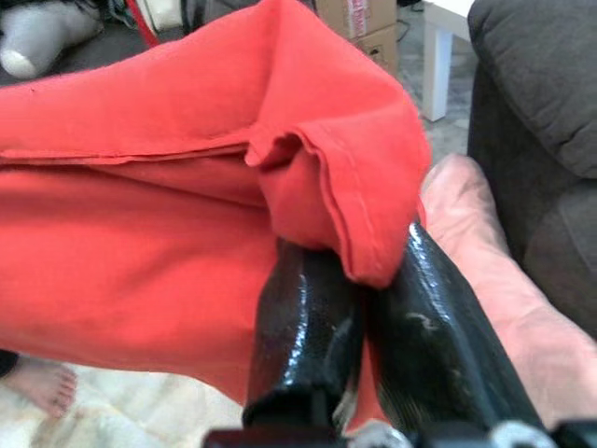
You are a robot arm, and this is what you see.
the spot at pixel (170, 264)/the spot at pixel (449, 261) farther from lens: The spot at pixel (170, 264)
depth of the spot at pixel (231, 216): 10.2 cm
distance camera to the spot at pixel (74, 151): 9.7 cm
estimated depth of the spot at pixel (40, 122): 10.2 cm
